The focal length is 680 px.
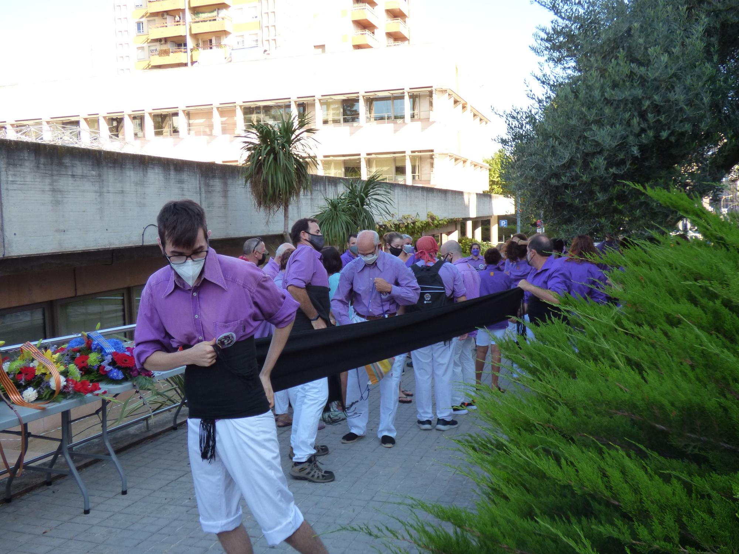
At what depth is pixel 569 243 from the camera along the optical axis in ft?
32.7

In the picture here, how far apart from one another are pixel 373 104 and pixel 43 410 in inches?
1801

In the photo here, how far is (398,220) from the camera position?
1945 centimetres

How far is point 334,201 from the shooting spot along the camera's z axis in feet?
47.3

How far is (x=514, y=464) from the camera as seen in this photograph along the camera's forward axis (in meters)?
1.97

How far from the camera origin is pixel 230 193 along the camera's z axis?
13.3 m

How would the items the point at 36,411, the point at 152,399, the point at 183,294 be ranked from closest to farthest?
1. the point at 183,294
2. the point at 36,411
3. the point at 152,399

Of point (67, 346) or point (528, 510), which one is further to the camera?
point (67, 346)

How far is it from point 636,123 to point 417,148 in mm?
41844

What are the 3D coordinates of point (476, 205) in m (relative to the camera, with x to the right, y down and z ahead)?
(6.03, -4.06, 38.19)

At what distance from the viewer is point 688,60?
6.79 m

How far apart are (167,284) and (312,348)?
213cm

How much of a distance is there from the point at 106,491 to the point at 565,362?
469 cm

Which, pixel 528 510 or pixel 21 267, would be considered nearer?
pixel 528 510

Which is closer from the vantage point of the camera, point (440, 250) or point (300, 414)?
point (300, 414)

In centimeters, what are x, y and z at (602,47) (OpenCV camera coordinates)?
(263, -259, 764)

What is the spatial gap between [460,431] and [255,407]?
4.39 metres

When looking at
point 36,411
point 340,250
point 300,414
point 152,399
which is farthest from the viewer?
point 340,250

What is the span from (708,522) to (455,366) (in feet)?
22.9

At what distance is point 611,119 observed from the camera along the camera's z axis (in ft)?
23.4

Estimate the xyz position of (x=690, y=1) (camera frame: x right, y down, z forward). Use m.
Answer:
(3.35, -2.88, 7.05)

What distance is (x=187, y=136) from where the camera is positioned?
171ft

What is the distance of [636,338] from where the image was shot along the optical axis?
7.16ft
